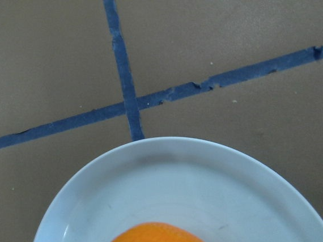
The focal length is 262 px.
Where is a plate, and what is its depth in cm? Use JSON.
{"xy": [187, 181], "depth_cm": 17.3}
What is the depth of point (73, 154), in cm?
20.3
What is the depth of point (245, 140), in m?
0.171
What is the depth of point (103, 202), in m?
0.185
